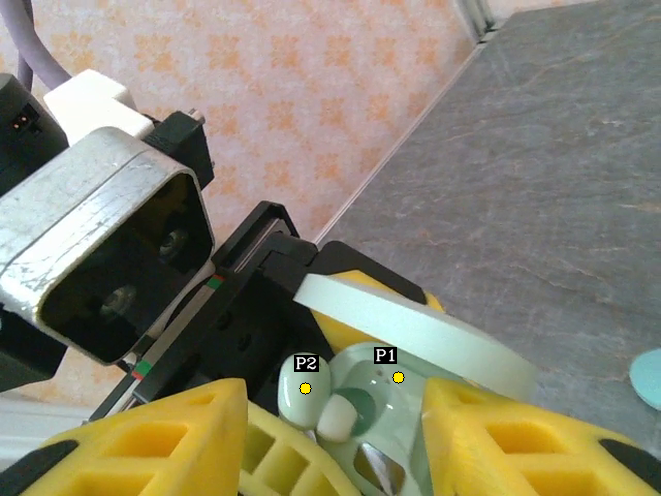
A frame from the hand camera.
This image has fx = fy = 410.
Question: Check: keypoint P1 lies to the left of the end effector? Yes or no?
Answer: No

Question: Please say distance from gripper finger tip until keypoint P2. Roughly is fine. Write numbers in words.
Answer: Twenty-one millimetres

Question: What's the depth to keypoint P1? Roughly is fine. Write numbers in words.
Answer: One hundred eight millimetres

